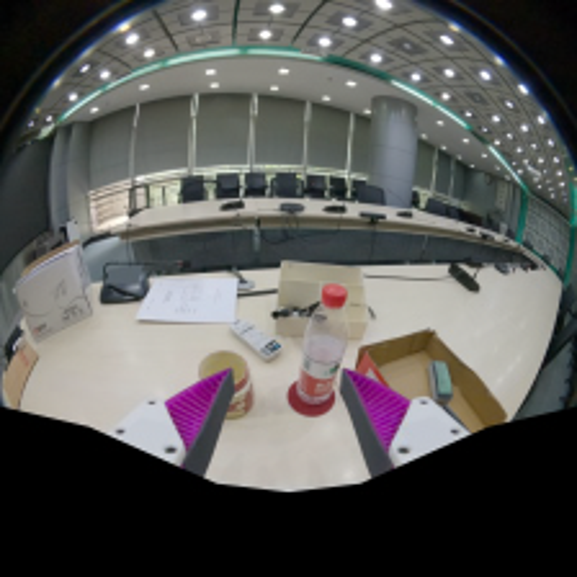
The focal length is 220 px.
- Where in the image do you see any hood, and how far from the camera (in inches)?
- I'd need a view that shows the hood, and this one doesn't.
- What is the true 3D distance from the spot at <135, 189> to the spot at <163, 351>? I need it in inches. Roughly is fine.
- 191in
